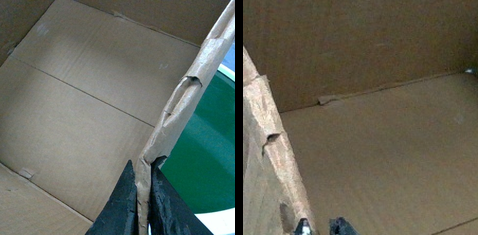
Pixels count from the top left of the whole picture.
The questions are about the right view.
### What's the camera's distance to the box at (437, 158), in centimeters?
Approx. 36.5cm.

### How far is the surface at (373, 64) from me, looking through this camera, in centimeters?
Approx. 38.0cm.

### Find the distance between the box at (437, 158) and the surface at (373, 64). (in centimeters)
Approx. 9.6cm.

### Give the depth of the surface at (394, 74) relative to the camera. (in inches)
Approx. 15.8in.

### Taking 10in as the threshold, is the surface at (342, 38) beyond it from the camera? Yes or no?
Yes.

